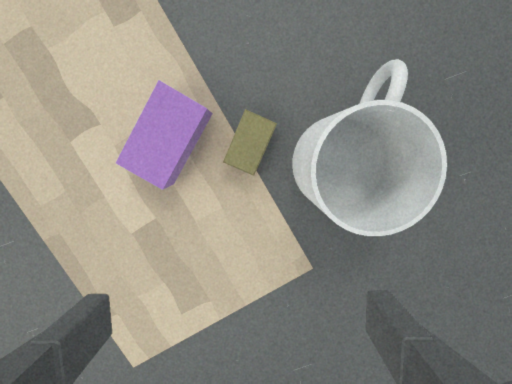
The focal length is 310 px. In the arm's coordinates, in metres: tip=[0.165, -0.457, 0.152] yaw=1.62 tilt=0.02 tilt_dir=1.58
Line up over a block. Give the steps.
Block: pixel (249, 142)
Going straight down, the gripper lands at: (246, 217)
Gap right in the image ≈ 0.004 m
Gap up in the image ≈ 0.071 m
Image right, in the arm's axes = (cos(yaw), sin(yaw)) = (cos(1.62), sin(1.62)) = (-0.049, 0.999)
Image up, in the arm's axes = (-sin(yaw), cos(yaw)) = (-0.999, -0.049)
Move = gap right · image right + gap up · image up = 0.004 · (-0.049, 0.999) + 0.071 · (-0.999, -0.049) = (-0.071, 0.001) m
Goal = tip + move = (0.165, -0.457) + (-0.071, 0.001) = (0.094, -0.456) m
Length of the move = √((-0.071)² + 0.001²) = 0.071 m
Lined up to begin with (within 0.02 m)? 0.071 ≥ 0.02, so no
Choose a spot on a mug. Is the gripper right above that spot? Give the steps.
Mug: pixel (373, 161)
Going straight down, the gripper lands at: (246, 217)
Gap right in the image ≈ 0.119 m
Gap up in the image ≈ 0.052 m
Image right, in the arm's axes = (cos(yaw), sin(yaw)) = (cos(1.62), sin(1.62)) = (-0.049, 0.999)
Image up, in the arm's axes = (-sin(yaw), cos(yaw)) = (-0.999, -0.049)
Move = gap right · image right + gap up · image up = 0.119 · (-0.049, 0.999) + 0.052 · (-0.999, -0.049) = (-0.058, 0.116) m
Goal = tip + move = (0.165, -0.457) + (-0.058, 0.116) = (0.107, -0.341) m
Length of the move = √((-0.058)² + 0.116²) = 0.130 m
Lined up (within 0.02 m)? 0.130 ≥ 0.02, so no
